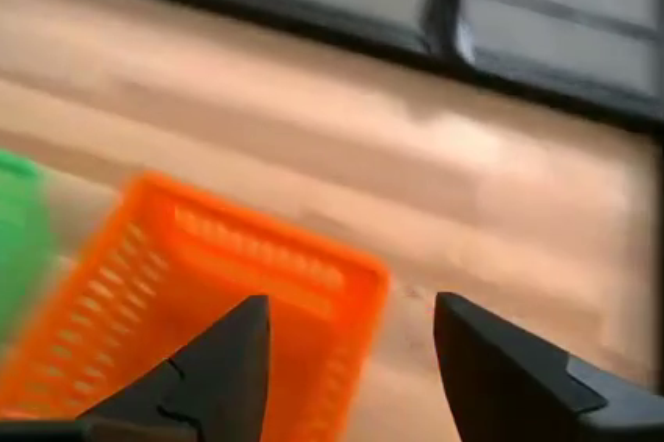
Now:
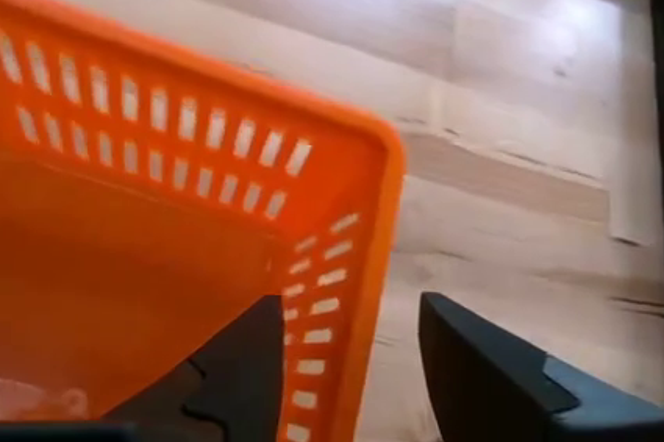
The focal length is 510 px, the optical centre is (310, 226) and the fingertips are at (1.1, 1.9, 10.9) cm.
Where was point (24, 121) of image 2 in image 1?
[189, 246]
